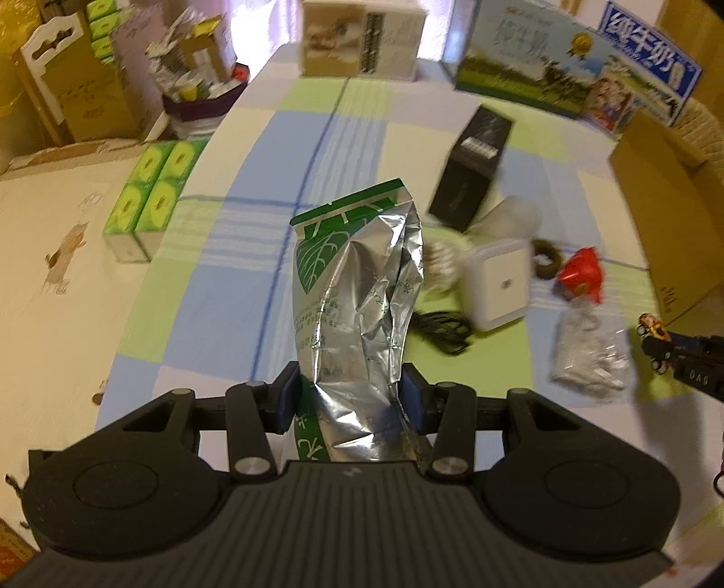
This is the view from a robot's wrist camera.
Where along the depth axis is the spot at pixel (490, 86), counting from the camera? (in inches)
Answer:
Roughly 18.3 inches from the viewpoint.
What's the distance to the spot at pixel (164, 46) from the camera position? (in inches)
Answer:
Around 26.6 inches.
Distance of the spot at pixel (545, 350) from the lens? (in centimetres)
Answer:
It's roughly 26.1 centimetres from the lens.
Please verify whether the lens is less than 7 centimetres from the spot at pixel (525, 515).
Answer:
yes
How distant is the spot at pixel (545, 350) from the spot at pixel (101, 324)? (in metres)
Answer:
Approximately 0.686 metres.
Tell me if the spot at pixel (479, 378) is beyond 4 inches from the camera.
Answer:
yes
